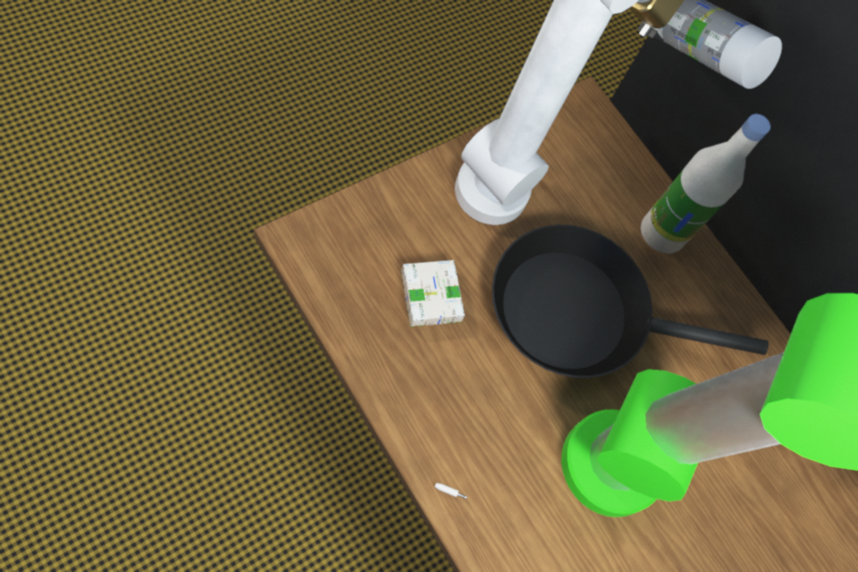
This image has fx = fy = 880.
Question: Depth estimate for the bottle at x=702, y=189, please. [m] A rough figure will do.
Answer: 1.2

Question: Depth estimate for the box at x=432, y=293, please. [m] A rough figure will do.
Answer: 1.3

Question: Depth estimate for the surface at x=466, y=318, please. [m] A rough figure will do.
Answer: 1.3

